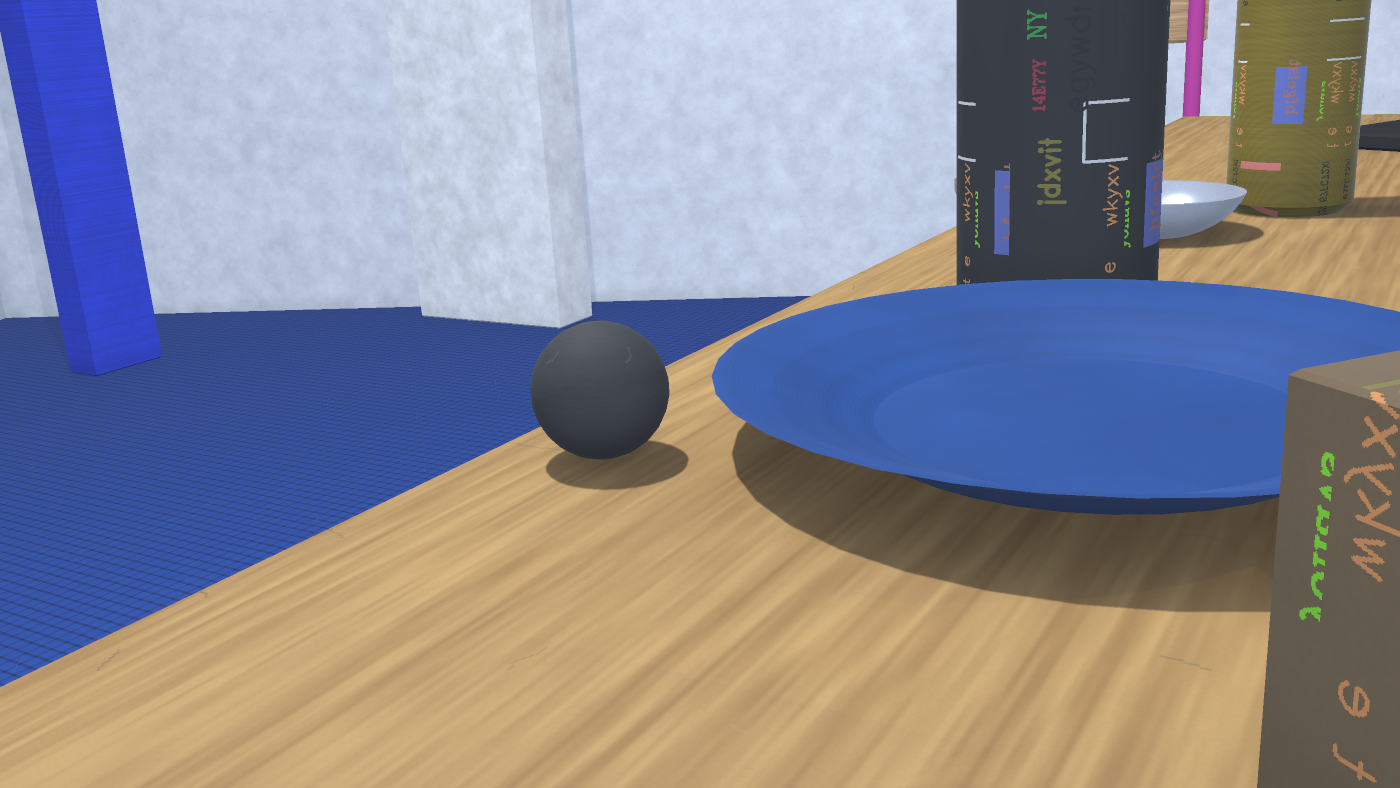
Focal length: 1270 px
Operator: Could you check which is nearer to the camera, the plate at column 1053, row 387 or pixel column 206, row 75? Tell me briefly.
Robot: The nearer one is the plate at column 1053, row 387.
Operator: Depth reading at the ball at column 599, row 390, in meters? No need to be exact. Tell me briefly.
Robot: Estimated at 0.3 m.
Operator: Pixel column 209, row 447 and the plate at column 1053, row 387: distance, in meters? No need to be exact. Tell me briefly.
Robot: Close to 2.4 m.
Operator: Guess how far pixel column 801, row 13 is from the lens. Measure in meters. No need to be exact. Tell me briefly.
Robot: Roughly 3.3 m.
